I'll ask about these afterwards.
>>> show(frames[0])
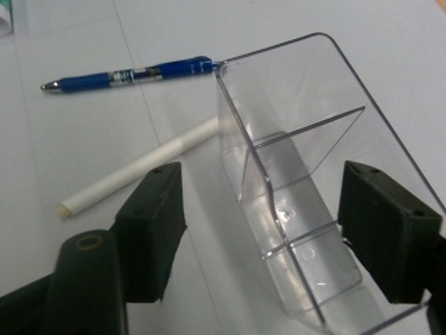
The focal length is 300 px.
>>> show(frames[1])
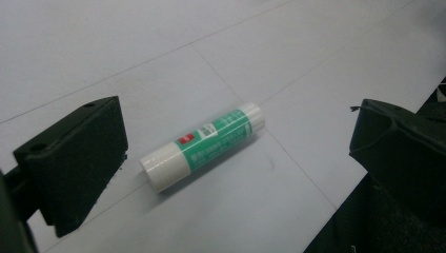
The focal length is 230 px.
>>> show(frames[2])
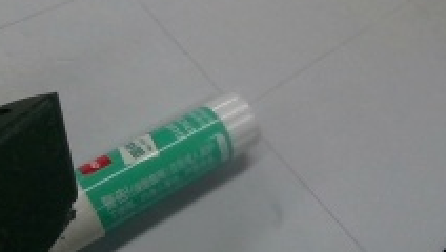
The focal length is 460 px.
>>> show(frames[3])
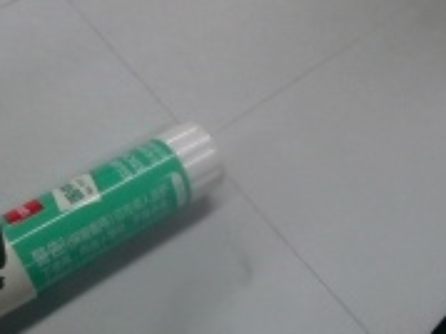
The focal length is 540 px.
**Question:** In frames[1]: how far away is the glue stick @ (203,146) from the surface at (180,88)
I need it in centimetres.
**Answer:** 6.9 centimeters.

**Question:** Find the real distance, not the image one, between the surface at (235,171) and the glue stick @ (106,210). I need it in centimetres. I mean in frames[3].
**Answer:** 6.0 centimeters.

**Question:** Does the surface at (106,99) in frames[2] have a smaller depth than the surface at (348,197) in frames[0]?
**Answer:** No.

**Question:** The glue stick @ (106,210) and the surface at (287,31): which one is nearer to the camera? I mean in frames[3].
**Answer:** The glue stick @ (106,210).

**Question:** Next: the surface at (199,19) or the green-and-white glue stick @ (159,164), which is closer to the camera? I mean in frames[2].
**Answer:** The green-and-white glue stick @ (159,164).

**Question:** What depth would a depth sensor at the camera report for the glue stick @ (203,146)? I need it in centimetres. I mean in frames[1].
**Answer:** 15.7 centimeters.

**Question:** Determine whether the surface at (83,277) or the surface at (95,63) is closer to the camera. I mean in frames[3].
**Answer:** The surface at (83,277).

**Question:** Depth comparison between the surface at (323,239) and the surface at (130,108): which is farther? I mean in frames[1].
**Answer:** The surface at (323,239).

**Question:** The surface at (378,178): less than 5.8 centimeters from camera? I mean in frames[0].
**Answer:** No.

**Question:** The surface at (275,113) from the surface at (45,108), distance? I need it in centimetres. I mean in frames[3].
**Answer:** 8.8 centimeters.

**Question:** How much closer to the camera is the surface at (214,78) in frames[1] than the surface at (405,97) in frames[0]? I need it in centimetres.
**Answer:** 3.8 centimeters.

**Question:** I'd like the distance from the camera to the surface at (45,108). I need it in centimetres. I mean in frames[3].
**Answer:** 19.8 centimeters.

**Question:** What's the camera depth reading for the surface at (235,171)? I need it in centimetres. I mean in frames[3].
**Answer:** 20.3 centimeters.

